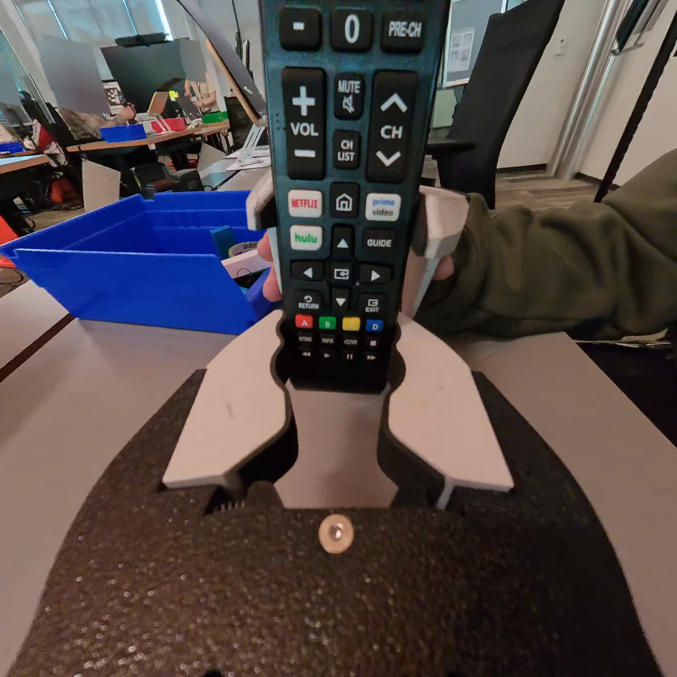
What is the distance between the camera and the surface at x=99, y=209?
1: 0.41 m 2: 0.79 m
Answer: 1
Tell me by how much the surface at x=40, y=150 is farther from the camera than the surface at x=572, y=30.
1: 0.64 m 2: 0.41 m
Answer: 1
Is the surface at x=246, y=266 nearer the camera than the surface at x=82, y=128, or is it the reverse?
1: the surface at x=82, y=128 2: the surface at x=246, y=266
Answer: 2
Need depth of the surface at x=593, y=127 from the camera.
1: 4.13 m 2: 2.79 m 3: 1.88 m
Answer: 2
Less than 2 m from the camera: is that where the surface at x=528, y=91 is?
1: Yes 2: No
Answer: 2
